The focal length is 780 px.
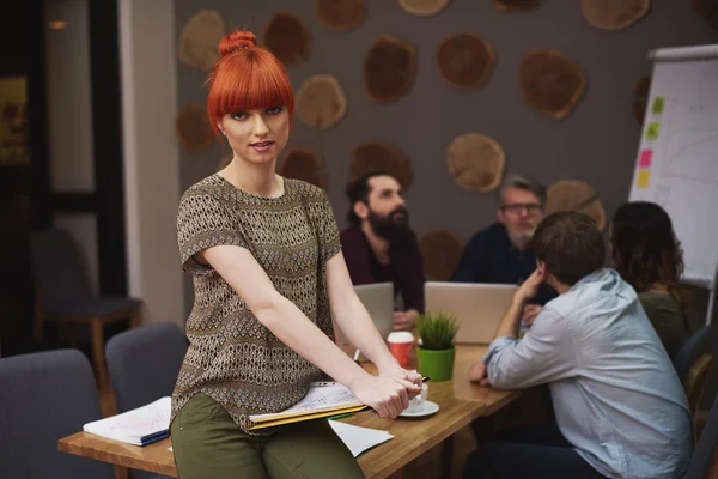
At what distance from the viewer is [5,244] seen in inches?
199

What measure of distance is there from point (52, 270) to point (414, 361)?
3096 mm

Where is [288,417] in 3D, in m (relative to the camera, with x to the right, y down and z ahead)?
(-0.11, 0.29, 1.27)

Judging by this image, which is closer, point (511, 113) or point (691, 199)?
point (691, 199)

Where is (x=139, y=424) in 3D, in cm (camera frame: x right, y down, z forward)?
(-52, 44, 185)

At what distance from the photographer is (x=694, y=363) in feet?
7.97

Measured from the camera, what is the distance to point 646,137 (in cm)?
370

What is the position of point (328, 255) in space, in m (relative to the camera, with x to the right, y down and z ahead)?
(-0.06, 0.03, 1.52)

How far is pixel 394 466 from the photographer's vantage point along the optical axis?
1595 millimetres

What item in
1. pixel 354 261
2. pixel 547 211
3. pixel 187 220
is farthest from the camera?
pixel 547 211

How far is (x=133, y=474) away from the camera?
226 centimetres

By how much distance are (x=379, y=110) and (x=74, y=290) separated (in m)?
2.20

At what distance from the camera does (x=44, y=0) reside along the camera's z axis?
16.8 feet

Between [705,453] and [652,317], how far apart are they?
0.86 metres

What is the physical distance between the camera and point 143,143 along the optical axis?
5.02m

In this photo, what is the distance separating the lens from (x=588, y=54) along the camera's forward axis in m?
4.03

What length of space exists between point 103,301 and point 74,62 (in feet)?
5.17

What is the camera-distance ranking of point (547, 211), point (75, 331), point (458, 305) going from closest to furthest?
point (458, 305), point (547, 211), point (75, 331)

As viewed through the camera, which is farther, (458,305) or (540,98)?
(540,98)

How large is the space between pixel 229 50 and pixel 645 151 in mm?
2765

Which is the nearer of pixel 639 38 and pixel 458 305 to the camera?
pixel 458 305

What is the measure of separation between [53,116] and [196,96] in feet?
3.17

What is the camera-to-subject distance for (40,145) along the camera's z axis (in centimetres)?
520
